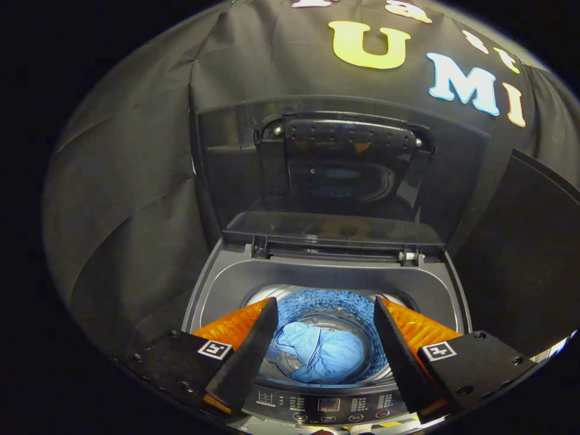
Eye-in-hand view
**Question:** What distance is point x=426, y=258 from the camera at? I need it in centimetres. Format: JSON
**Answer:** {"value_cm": 24.8}

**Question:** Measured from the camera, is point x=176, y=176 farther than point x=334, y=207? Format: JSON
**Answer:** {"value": true}

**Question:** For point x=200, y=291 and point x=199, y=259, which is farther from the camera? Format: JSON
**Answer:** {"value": "point x=199, y=259"}

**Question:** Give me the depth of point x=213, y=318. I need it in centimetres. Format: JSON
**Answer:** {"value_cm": 21.3}

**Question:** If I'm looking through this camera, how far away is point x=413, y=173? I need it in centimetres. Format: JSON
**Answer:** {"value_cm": 19.5}

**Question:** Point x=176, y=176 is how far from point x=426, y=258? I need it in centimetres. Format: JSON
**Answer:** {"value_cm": 70.9}

